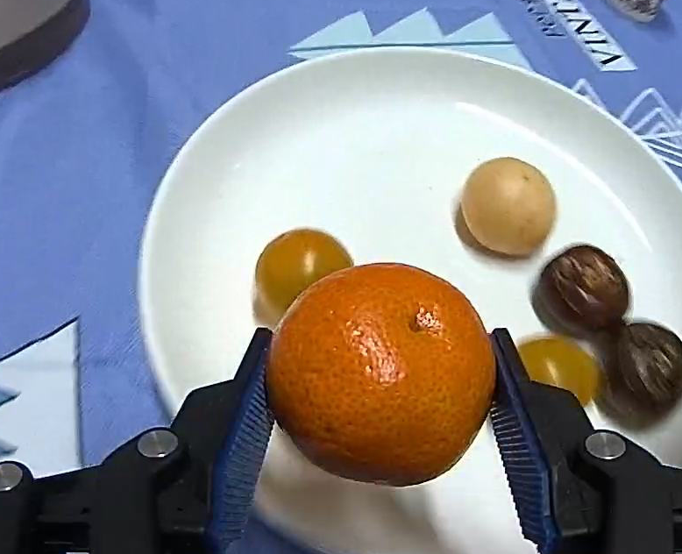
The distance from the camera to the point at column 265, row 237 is 9 in.
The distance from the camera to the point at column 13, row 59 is 11 in.
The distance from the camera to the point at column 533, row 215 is 9 in.
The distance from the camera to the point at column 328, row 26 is 13 in.
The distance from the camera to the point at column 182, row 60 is 12 in.
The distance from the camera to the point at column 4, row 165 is 10 in.
